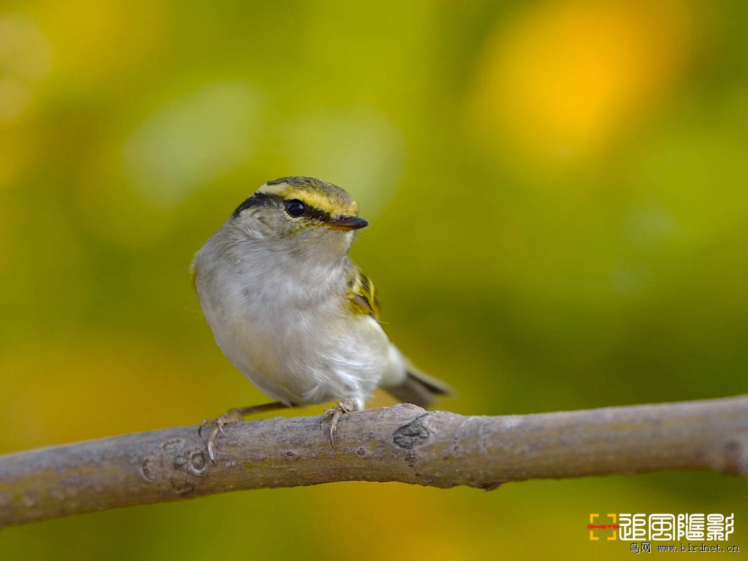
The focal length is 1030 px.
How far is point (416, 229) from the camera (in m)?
0.25
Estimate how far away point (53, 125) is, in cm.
25.0
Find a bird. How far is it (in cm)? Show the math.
Location: (300, 306)
Edges: (246, 199), (354, 410)
Span in pixels = √((354 − 246)² + (410 − 199)²) = 237 px
True span ≈ 5.2 cm
Depth = focal length × true span ÷ span in pixels = 1030 × 5.2 ÷ 237 = 22.6 cm
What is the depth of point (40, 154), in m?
0.25
